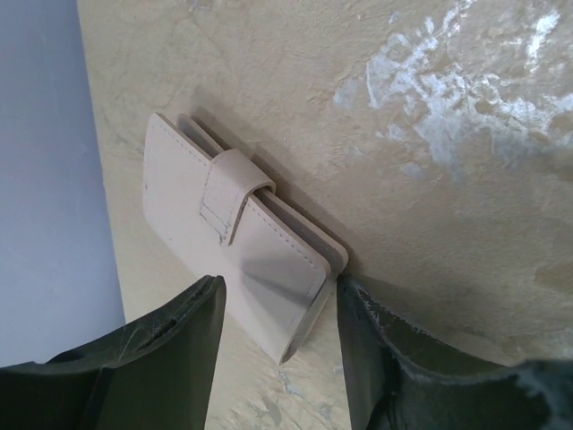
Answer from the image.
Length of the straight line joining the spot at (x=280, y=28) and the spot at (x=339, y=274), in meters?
0.089 m

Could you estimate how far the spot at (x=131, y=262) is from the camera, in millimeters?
300 mm

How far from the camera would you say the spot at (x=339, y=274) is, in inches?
5.5 in

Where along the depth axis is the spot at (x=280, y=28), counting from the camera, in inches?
5.2 in

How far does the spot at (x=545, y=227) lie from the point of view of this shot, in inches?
3.7 in

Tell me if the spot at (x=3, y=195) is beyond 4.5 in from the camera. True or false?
True

